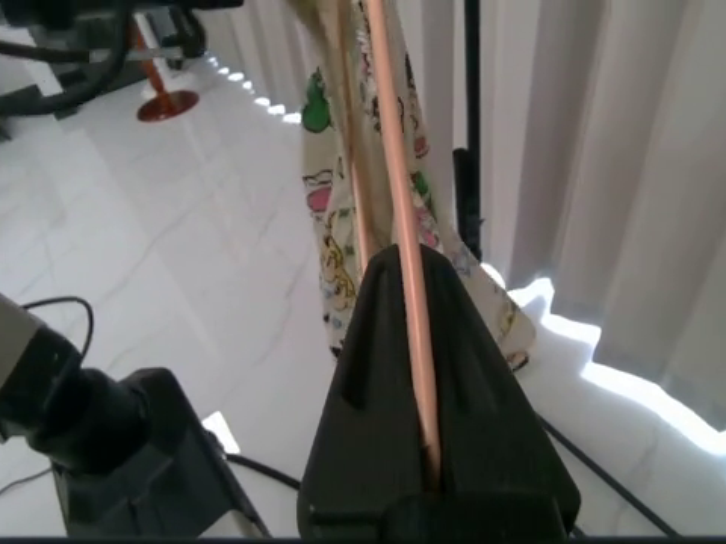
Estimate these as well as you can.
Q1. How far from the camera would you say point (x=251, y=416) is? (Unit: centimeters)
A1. 138.7 centimeters

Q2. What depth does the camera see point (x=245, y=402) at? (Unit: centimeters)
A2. 142.3 centimeters

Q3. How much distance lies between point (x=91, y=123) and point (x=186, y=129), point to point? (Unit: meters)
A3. 0.825 meters

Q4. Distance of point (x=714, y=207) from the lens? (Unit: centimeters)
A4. 88.6 centimeters

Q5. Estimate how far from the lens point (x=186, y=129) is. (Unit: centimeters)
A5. 266.9 centimeters

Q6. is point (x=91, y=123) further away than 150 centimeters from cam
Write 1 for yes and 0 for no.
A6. 1

